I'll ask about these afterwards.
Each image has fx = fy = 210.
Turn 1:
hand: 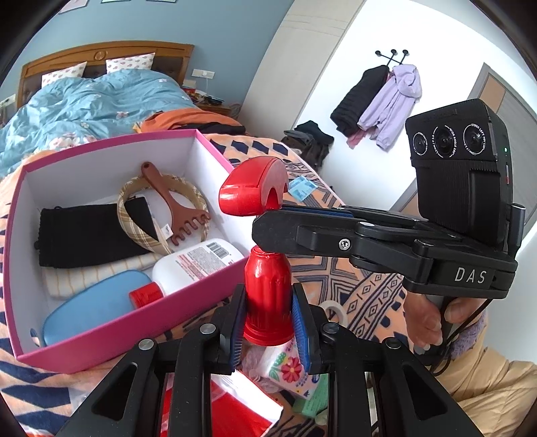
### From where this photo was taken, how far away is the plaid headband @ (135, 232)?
The z-distance from the camera to the plaid headband @ (135, 232) is 21.4 centimeters.

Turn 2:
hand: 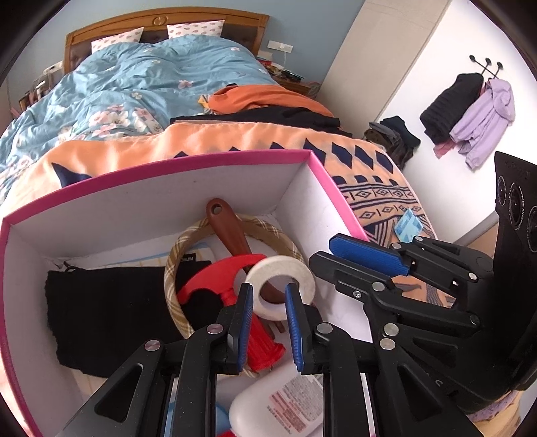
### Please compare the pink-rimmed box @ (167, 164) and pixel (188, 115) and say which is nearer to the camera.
Between the pink-rimmed box @ (167, 164) and pixel (188, 115), the one more in the foreground is the pink-rimmed box @ (167, 164).

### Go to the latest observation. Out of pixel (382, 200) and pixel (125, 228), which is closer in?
Of pixel (382, 200) and pixel (125, 228), nearest the camera position is pixel (125, 228).

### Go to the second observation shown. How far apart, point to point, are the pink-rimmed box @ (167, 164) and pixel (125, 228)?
Between the pink-rimmed box @ (167, 164) and pixel (125, 228), the distance is 8.1 centimeters.

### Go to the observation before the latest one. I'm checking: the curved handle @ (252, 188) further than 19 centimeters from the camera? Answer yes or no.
no

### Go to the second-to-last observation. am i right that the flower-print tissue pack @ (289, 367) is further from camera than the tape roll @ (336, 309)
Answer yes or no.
no

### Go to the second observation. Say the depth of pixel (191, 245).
Along the camera's viewing axis, pixel (191, 245) is 18.0 centimeters out.

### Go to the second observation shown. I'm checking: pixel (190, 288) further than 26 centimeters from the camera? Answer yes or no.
no

